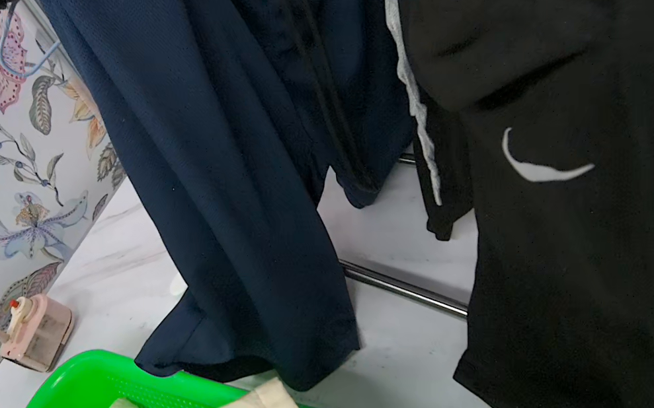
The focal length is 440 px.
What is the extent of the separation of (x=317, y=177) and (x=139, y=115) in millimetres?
233

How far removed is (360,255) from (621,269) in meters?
0.41

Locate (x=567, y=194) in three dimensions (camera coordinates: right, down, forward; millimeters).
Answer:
(68, -3, 142)

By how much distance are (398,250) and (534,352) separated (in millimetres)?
217

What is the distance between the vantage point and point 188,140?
0.29 metres

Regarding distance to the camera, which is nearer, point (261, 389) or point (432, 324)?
point (261, 389)

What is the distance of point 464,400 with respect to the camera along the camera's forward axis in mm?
412

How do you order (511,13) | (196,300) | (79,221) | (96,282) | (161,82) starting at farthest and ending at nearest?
(79,221) > (96,282) > (196,300) > (161,82) > (511,13)

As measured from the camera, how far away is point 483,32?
5.36 inches

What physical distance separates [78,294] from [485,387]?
1.946ft

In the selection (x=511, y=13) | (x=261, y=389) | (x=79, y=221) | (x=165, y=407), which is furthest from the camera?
(x=79, y=221)

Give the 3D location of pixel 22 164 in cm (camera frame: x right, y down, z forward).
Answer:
(-55.4, -6.8, 72.7)

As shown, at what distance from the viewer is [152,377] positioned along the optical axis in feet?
1.33

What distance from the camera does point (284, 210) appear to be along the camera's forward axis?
0.39 meters

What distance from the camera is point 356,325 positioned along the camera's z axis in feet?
1.59

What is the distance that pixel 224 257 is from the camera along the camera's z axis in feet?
1.16

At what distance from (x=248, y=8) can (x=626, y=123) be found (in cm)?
29.6

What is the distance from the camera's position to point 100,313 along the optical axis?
620 millimetres

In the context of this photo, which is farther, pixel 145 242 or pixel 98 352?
pixel 145 242

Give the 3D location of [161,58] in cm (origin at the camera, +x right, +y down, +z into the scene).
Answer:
(-10.6, -8.6, 26.4)

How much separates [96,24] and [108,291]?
20.10 inches

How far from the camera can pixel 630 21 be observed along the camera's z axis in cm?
9.7

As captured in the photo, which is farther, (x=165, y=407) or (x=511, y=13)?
(x=165, y=407)
